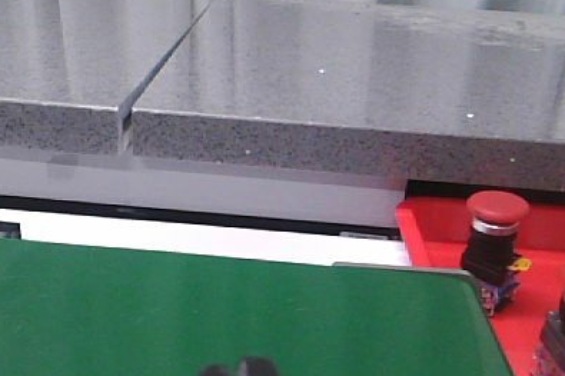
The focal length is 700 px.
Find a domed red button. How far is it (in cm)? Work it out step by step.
Position in the image: (494, 206)
Edge pixels: (468, 207), (528, 207)
Size in the image = 528 − 468 = 60 px
Real size ≈ 3.6 cm
Depth = focal length × real size / size in the image = 700 × 3.6 / 60 = 42.0 cm
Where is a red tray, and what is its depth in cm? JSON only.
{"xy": [557, 235], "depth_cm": 55.1}
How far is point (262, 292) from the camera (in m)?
0.36
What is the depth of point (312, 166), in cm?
53.7
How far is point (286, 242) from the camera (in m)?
0.56
